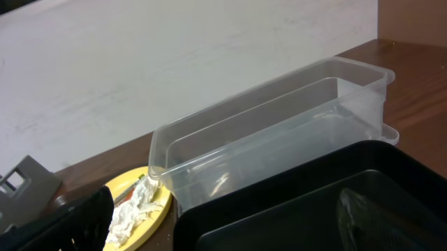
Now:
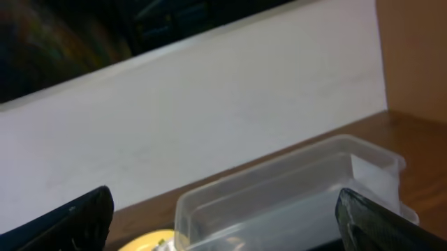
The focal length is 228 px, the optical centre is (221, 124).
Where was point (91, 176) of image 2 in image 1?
[64, 120]
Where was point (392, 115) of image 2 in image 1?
[382, 43]
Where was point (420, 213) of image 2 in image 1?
[401, 131]
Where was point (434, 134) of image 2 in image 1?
[423, 58]
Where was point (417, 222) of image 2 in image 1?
[396, 140]
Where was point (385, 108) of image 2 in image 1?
[376, 38]
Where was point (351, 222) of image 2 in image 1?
on the gripper
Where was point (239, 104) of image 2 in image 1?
[220, 35]
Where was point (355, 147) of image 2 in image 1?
[343, 69]
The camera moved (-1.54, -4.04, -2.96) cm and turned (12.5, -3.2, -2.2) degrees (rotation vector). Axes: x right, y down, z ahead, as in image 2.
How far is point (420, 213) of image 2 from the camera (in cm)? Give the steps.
Match in image 1: (401, 131)
Lens distortion: small
Without the rotation = (401, 131) rotated by (-12.5, 3.2, 2.2) degrees = (428, 191)
Disparity in y = 191 - 213 = -22 px
Pixels from centre = 191 - 124 = 67 px
Depth = (focal length * move down - pixels from centre * move ahead) / disparity = (228 * (-4.04) - 67 * (-2.96)) / (-22) = (-921.12 - (-198.32)) / (-22) = -722.8 / (-22) = 32.9 cm
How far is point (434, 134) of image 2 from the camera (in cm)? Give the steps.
Match in image 1: (423, 58)
Lens distortion: small
Without the rotation = (423, 58) rotated by (-12.5, 3.2, 2.2) degrees = (441, 115)
Disparity in y = 115 - 134 = -19 px
Pixels from centre = 115 - 124 = -9 px
Depth = (focal length * move down - pixels from centre * move ahead) / disparity = (228 * (-4.04) - (-9) * (-2.96)) / (-19) = (-921.12 - 26.64) / (-19) = -947.76 / (-19) = 49.9 cm
